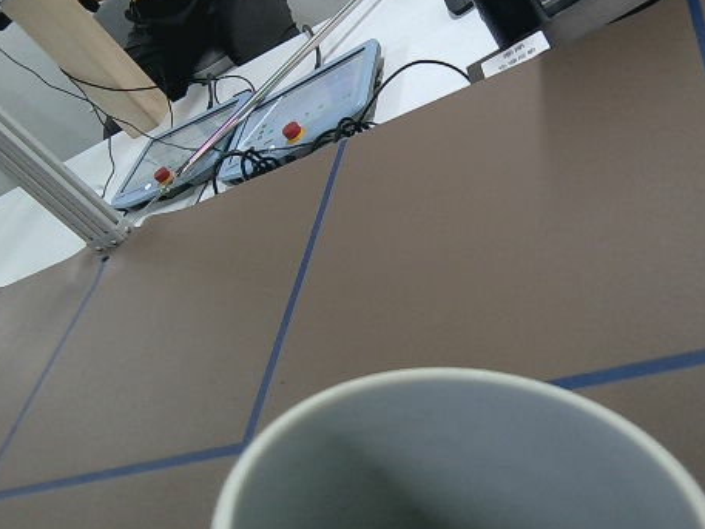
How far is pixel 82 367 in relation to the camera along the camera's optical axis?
33.60 inches

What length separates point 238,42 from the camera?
178.0 centimetres

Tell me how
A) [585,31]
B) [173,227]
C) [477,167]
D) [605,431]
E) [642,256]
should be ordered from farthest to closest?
[173,227], [585,31], [477,167], [642,256], [605,431]

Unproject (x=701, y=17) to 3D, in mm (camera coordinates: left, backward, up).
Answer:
(-303, -597, 214)

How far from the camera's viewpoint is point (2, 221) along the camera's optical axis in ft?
6.355

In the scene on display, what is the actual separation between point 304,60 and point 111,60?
1.741 ft

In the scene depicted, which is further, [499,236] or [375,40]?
[375,40]

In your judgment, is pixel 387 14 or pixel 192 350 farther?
pixel 387 14

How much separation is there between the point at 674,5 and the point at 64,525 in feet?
2.391

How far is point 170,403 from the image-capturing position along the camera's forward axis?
696 millimetres

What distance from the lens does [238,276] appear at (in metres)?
0.780

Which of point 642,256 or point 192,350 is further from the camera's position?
point 192,350

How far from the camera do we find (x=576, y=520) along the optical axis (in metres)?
0.148

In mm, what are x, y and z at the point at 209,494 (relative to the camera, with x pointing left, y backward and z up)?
(113, -577, -181)

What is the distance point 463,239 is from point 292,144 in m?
0.565

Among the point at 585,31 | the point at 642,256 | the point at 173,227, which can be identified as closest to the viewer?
the point at 642,256

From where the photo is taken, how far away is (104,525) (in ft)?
2.071

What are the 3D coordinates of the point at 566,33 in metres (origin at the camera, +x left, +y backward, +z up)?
(-0.241, -0.781, 0.260)

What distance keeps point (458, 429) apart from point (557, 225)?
41.1cm

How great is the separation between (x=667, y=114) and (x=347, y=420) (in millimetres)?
492

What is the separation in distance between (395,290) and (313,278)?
0.113 meters

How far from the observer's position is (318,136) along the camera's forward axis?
105.4 cm

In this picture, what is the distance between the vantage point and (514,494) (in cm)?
15.7
